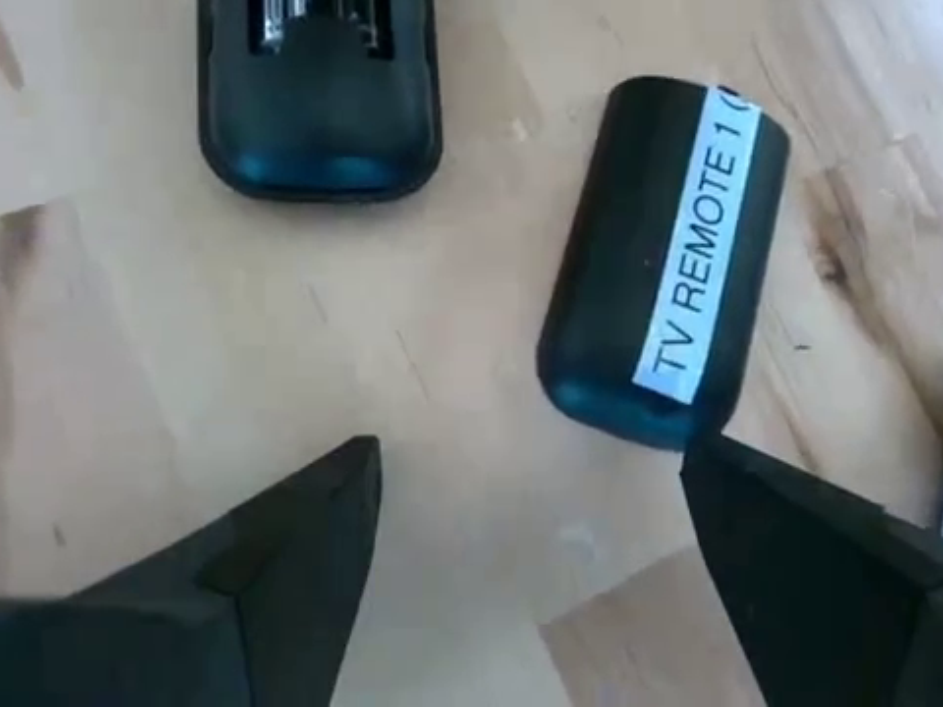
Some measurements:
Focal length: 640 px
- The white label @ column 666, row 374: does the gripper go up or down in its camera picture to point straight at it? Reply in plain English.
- In the camera picture, the vertical way to aim at the white label @ column 666, row 374 is up.
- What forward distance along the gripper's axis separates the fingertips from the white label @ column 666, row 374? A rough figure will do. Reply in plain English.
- The along-axis distance from the fingertips to the white label @ column 666, row 374 works out to 1 centimetre.
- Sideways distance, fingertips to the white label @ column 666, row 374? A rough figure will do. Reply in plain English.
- The left/right displacement of the white label @ column 666, row 374 relative to the tool tip is 2 centimetres to the right.
